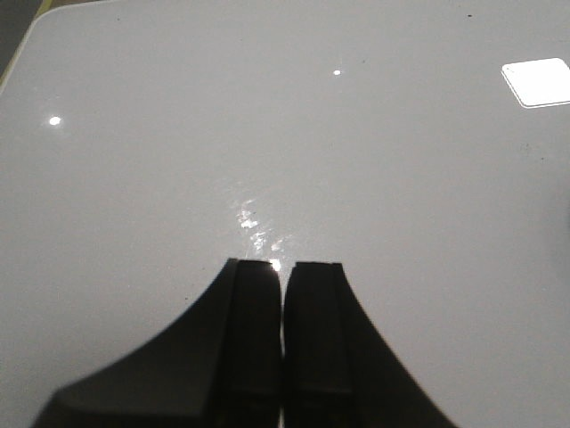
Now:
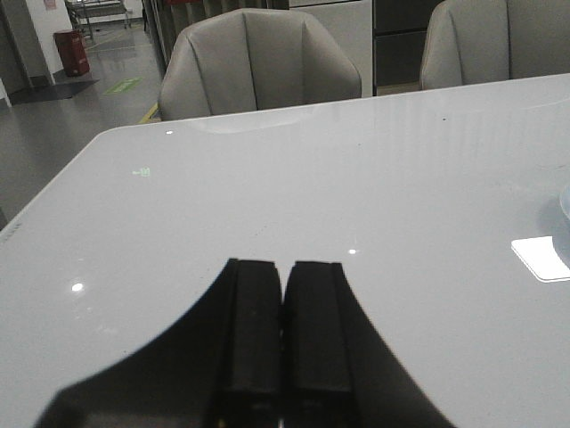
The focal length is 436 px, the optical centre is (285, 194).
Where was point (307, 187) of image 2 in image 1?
[303, 141]
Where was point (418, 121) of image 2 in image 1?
[438, 17]
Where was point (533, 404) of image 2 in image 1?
out of view
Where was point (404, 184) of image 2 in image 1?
[419, 141]
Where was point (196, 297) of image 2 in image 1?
hidden
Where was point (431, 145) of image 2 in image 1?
[453, 68]
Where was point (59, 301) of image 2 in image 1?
[32, 325]
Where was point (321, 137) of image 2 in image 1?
[317, 43]
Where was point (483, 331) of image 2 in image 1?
[499, 394]
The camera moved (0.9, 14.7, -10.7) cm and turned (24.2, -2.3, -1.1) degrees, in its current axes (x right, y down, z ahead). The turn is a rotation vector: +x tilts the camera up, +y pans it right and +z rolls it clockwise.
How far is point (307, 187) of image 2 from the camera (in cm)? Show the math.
In image 1: (303, 141)
Lens distortion: small
With the camera's turn undone = (303, 141) rotated by (-24.2, 2.3, 1.1) degrees = (321, 330)
Disparity in y = 330 − 187 = 143 px
Pixels from centre = 330 − 194 = 136 px
Depth = (focal length × move down − pixels from centre × move ahead) / disparity = (436 × 14.7 − 136 × (-10.7)) / 143 = (6409.2 − (-1455.2)) / 143 = 7864.4 / 143 = 55.0 cm
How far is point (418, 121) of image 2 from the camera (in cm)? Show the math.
In image 1: (438, 17)
Lens distortion: small
With the camera's turn undone = (438, 17) rotated by (-24.2, 2.3, 1.1) degrees = (448, 212)
Disparity in y = 212 − 121 = 91 px
Pixels from centre = 212 − 194 = 18 px
Depth = (focal length × move down − pixels from centre × move ahead) / disparity = (436 × 14.7 − 18 × (-10.7)) / 91 = (6409.2 − (-192.6)) / 91 = 6601.8 / 91 = 72.5 cm
